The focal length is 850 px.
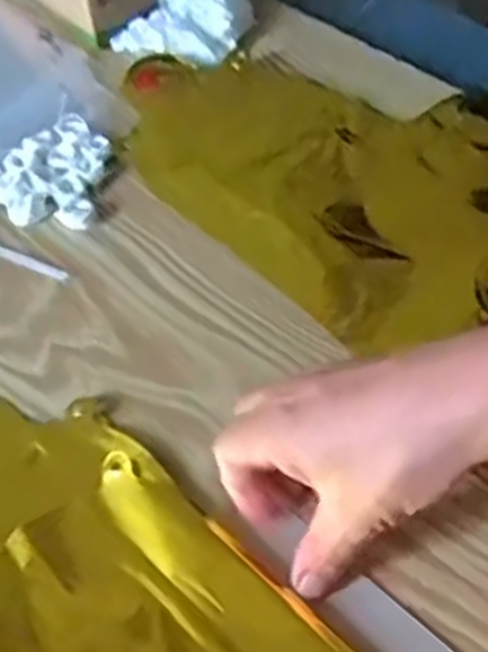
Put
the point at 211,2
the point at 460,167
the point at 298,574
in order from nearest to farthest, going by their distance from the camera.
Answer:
the point at 298,574 < the point at 460,167 < the point at 211,2

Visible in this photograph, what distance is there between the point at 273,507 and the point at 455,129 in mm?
281

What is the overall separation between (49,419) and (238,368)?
0.10 meters

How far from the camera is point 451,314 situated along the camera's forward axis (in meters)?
0.44

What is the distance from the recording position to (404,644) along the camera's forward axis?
0.33 m

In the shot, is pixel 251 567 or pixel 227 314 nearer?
pixel 251 567

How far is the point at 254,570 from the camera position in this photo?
35.8 centimetres

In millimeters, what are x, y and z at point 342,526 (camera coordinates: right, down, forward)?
(38, 77, 320)

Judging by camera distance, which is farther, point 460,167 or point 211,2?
point 211,2

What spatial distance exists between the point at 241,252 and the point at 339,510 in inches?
8.26

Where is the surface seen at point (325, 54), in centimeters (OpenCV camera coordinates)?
(5.6, -18.2, 62.4)

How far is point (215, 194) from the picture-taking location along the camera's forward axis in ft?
1.70

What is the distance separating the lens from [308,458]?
317 mm

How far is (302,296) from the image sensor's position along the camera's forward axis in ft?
1.53

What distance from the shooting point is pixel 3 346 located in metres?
0.46

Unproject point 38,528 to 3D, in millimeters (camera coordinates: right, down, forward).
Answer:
(-93, 92, 376)

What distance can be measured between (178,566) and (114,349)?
13.7 cm

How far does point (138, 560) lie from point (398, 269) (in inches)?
8.16

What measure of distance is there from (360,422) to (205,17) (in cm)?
40.9

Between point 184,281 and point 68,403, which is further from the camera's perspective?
point 184,281

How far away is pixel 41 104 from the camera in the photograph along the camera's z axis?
59.6 cm

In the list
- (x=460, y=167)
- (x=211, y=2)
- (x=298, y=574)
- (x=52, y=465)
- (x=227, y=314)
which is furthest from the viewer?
(x=211, y=2)

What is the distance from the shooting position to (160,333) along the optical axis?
0.46 m
